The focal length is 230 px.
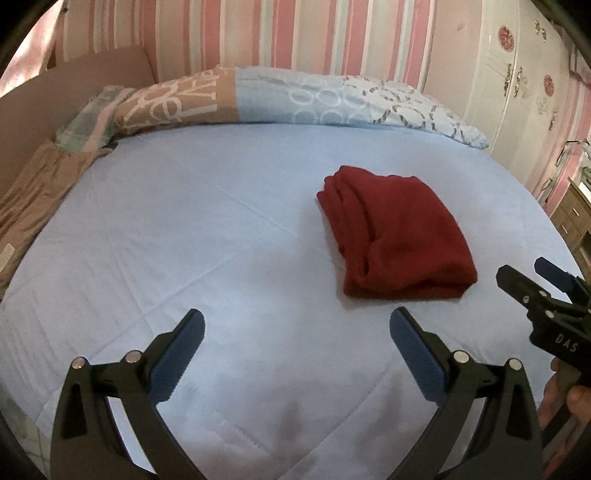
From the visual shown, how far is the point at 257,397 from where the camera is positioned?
0.190 meters

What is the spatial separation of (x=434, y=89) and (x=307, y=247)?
6.007ft

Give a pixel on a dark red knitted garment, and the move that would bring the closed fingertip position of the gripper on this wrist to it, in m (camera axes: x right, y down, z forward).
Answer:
(395, 233), offset (0.132, -0.048, 0.152)

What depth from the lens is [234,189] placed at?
43.1cm

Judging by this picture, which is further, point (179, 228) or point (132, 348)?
point (179, 228)

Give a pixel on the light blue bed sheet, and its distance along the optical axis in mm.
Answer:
(185, 236), 333 mm

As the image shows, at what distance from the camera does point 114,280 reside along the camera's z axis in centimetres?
25.9

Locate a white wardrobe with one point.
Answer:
(525, 85)

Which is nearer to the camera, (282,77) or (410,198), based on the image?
(410,198)

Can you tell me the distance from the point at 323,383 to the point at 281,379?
4.4 cm

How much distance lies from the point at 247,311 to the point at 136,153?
0.688 m

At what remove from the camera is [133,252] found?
30.0cm

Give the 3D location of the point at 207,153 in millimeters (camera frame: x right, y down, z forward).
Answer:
(-243, -245, 553)

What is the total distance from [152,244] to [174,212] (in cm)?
8.2

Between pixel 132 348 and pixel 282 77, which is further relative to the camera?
pixel 282 77

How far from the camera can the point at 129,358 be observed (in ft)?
0.198

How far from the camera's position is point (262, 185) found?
17.51 inches

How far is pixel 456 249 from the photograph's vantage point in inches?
10.64

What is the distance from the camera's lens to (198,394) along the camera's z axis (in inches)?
7.23

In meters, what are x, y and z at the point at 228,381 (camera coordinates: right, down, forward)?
(-0.071, 0.145, 0.199)
